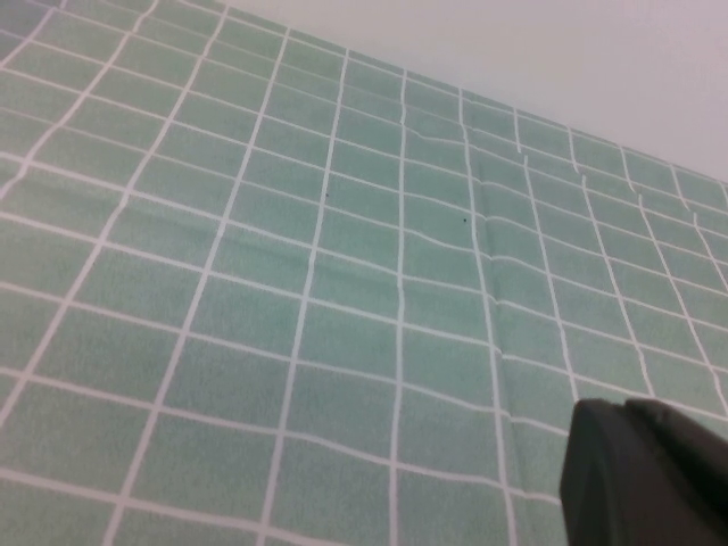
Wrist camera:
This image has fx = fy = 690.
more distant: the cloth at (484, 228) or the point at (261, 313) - The cloth at (484, 228).
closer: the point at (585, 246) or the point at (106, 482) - The point at (106, 482).
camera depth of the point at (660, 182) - 67.4 cm.
